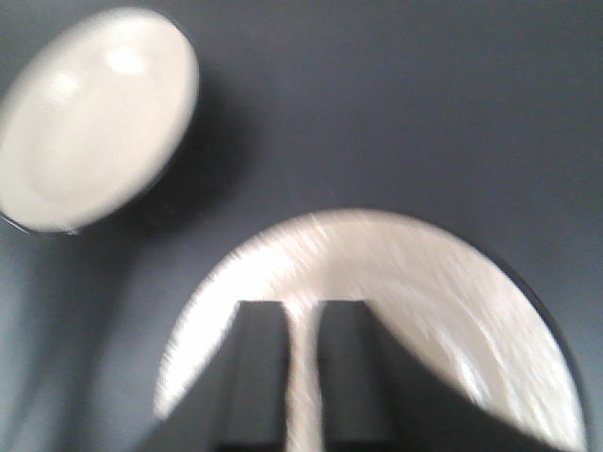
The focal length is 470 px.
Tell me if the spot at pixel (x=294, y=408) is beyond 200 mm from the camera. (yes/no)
yes

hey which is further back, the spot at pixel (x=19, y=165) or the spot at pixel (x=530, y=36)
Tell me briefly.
The spot at pixel (x=19, y=165) is the more distant one.

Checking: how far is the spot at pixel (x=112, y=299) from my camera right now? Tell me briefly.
374 mm or so.

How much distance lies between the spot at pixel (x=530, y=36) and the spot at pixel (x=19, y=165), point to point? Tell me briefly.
It's about 420 mm.

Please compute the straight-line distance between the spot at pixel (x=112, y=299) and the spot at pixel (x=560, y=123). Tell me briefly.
Straight line: 348 mm.

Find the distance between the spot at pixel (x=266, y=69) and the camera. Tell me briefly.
Estimated at 407 mm.

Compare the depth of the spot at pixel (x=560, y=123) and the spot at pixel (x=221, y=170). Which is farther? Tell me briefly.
I think the spot at pixel (x=221, y=170).

